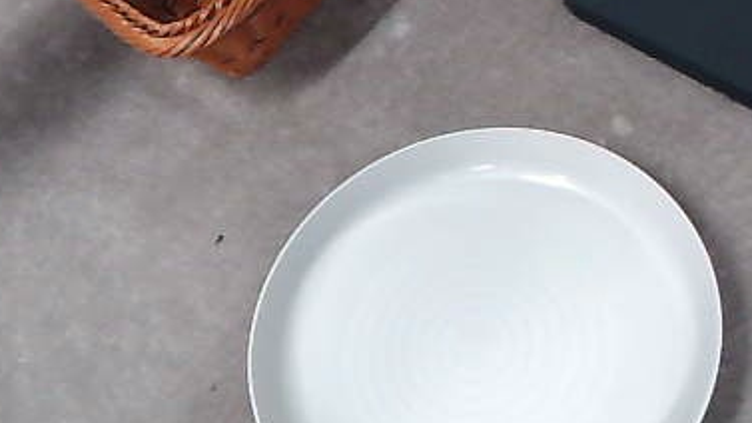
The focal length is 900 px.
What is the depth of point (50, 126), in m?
0.502
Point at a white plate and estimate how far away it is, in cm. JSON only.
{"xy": [483, 366], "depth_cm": 36.1}
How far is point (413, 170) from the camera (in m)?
0.397
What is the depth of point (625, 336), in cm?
34.7
